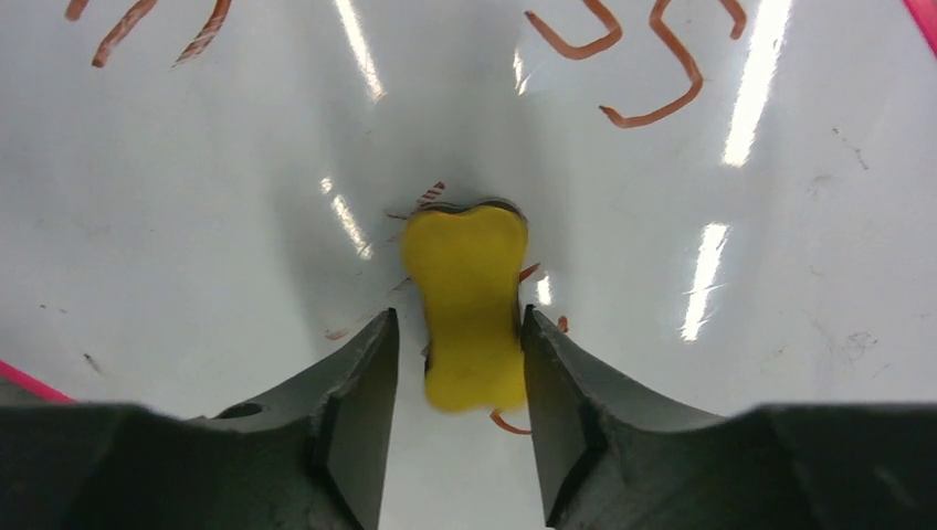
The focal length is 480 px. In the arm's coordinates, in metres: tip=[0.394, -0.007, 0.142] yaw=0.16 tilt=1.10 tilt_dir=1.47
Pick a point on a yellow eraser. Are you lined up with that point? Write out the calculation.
Yellow eraser: pixel (466, 298)
Going straight down, the gripper lands at: (461, 320)
Error right in the picture ~ -0.004 m
Error up in the picture ~ 0.006 m
Picture right, in the arm's axes = (cos(yaw), sin(yaw)) = (cos(0.16), sin(0.16)) = (0.987, 0.159)
Picture up, in the arm's axes = (-sin(yaw), cos(yaw)) = (-0.159, 0.987)
Move = error right * picture right + error up * picture up = -0.004 * (0.987, 0.159) + 0.006 * (-0.159, 0.987) = (-0.005, 0.005) m
Target = tip + move = (0.394, -0.007) + (-0.005, 0.005) = (0.389, -0.002) m
Length of the move = sqrt((-0.005)**2 + 0.005**2) = 0.007 m
Lined up (within 0.02 m)? 0.007 < 0.02, so yes
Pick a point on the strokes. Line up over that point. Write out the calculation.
Strokes: pixel (687, 63)
Going straight down, the gripper lands at: (461, 320)
Error right in the picture ~ 0.048 m
Error up in the picture ~ 0.072 m
Picture right, in the arm's axes = (cos(yaw), sin(yaw)) = (cos(0.16), sin(0.16)) = (0.987, 0.159)
Picture up, in the arm's axes = (-sin(yaw), cos(yaw)) = (-0.159, 0.987)
Move = error right * picture right + error up * picture up = 0.048 * (0.987, 0.159) + 0.072 * (-0.159, 0.987) = (0.036, 0.079) m
Target = tip + move = (0.394, -0.007) + (0.036, 0.079) = (0.430, 0.072) m
Length of the move = sqrt(0.036**2 + 0.079**2) = 0.087 m
Lined up to begin with (within 0.02 m)? 0.087 >= 0.02, so no
